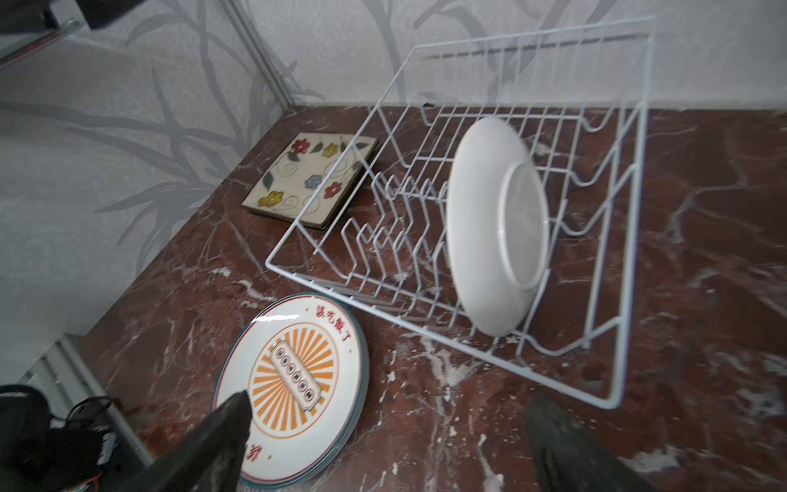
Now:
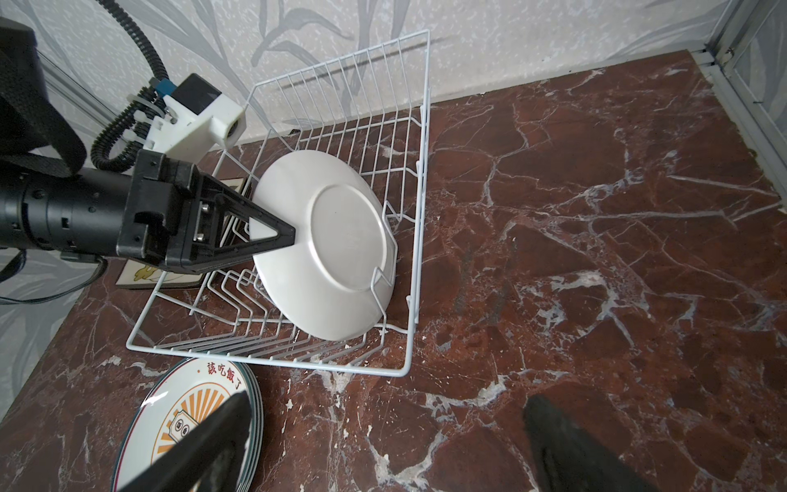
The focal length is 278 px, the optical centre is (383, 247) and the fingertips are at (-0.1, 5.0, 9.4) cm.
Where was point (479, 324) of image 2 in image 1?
[645, 375]
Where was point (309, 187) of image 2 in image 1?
[507, 157]
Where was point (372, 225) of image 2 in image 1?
[535, 221]
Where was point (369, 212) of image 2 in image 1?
[538, 207]
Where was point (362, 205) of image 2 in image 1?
[534, 196]
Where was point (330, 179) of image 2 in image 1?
[521, 158]
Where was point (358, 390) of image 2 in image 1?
[473, 392]
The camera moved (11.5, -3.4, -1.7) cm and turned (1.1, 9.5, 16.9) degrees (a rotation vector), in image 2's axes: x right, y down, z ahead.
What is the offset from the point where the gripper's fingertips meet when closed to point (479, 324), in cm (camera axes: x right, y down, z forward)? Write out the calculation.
In image 1: (645, 375)
Lens distortion: small
Corrected for the turn = (645, 375) rotated by (-1.1, -9.5, -16.9) degrees = (593, 299)
Parallax in x = 593 - 479 = 114 px
Pixels from centre = 593 - 383 = 210 px
Depth = (focal length * move right - pixels from centre * move ahead) / parallax = (278 * 11.5 - 210 * (-1.7)) / 114 = (3197 - (-357)) / 114 = 3554 / 114 = 31.2 cm
Right of the camera ~ 10.8 cm
Down from the camera ~ 8.0 cm
Offset = (right, down, depth) - fingertips = (10.8, 8.0, 31.2) - (-0.1, 5.0, 9.4) = (10.9, 3.0, 21.8) cm
Would closing now pinch that exact spot? no
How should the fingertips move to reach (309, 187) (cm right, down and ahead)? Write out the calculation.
In image 1: (507, 157)
Lens distortion: small
Corrected for the turn = (507, 157) rotated by (-1.1, -9.5, -16.9) degrees = (427, 143)
Parallax in x = 427 - 309 = 118 px
Pixels from centre = 427 - 383 = 44 px
Depth = (focal length * move right - pixels from centre * move ahead) / parallax = (278 * 11.5 - 44 * (-1.7)) / 118 = (3197 - (-74.8)) / 118 = 3271.8 / 118 = 27.7 cm
Right of the camera ~ -7.4 cm
Down from the camera ~ -5.6 cm
Offset = (right, down, depth) - fingertips = (-7.4, -5.6, 27.7) - (-0.1, 5.0, 9.4) = (-7.3, -10.6, 18.3) cm
Would closing now pinch that exact spot? no
